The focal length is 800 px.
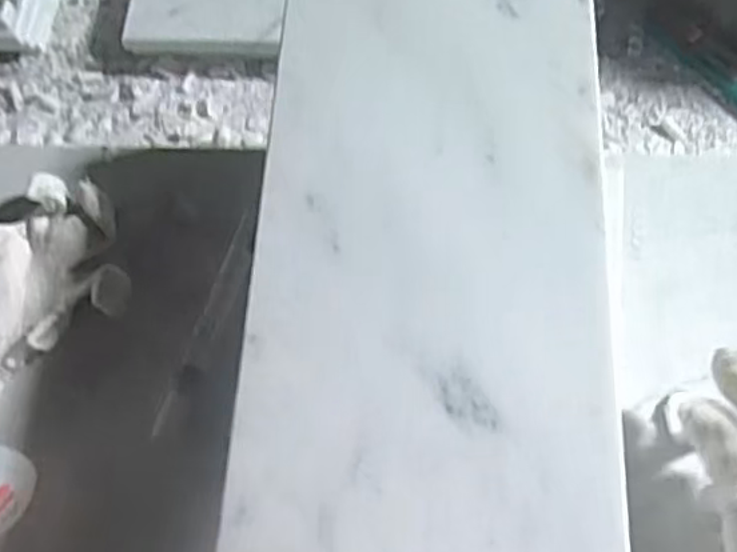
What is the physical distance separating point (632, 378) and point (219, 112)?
1.034 feet

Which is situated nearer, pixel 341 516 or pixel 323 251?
pixel 341 516

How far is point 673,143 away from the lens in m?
0.506

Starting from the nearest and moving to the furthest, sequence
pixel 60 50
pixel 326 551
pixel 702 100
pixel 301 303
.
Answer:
pixel 326 551, pixel 301 303, pixel 702 100, pixel 60 50

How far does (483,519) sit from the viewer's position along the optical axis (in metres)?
0.293

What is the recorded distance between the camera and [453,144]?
14.22 inches

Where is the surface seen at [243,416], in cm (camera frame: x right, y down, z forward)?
(-4.9, 5.6, 31.9)

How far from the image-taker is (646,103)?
1.713 feet

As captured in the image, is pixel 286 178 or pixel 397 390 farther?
pixel 286 178

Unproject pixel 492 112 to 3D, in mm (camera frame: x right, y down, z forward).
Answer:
(57, -75, 367)

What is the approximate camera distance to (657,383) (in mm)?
426

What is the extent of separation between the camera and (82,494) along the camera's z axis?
1.399 feet

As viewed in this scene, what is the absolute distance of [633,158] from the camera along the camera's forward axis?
0.502 m

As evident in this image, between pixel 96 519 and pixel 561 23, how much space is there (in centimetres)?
34.1

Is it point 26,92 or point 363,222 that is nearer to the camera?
point 363,222

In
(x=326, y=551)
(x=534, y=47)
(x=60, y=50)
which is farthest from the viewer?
(x=60, y=50)

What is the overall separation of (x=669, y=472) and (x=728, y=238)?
0.148m

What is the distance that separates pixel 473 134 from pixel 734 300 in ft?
0.659

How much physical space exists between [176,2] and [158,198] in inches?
5.60

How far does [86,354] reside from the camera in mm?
462

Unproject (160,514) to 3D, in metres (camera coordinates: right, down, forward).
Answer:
(-0.105, 0.121, 0.414)

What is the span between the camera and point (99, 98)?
22.11 inches

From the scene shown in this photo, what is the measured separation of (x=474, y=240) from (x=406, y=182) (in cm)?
4.1
